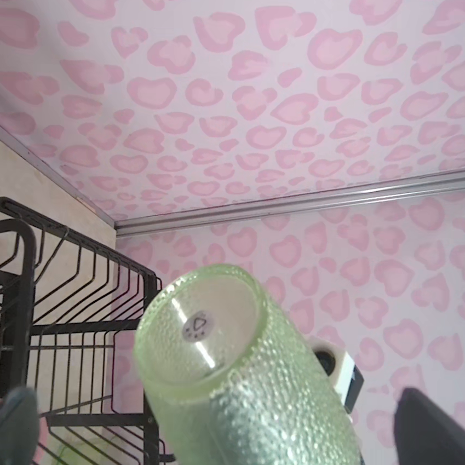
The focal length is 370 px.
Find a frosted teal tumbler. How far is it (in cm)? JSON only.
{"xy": [250, 412], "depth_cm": 12.7}
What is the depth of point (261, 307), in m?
0.135
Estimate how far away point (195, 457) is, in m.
0.135
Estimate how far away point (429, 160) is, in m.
0.775
